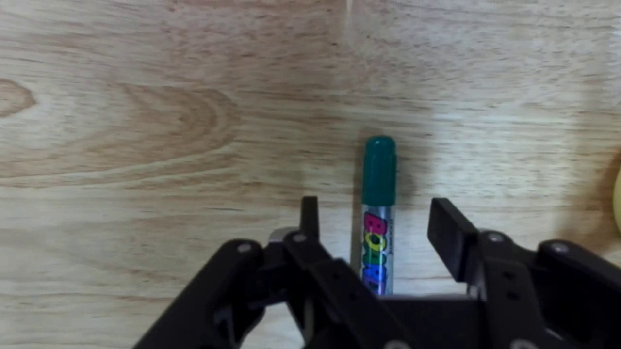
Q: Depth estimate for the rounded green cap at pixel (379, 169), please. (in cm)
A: 17.1cm.
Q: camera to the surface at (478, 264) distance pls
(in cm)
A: 10.8cm.
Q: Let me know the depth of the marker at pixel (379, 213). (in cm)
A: 17.1cm.
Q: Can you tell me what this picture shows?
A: A black gripper is positioned over a marker with a dark green cap on a light wooden surface, with part of a yellowish object at the right edge.
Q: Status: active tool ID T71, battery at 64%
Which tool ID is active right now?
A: T71
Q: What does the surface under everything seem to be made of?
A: Light-colored wood
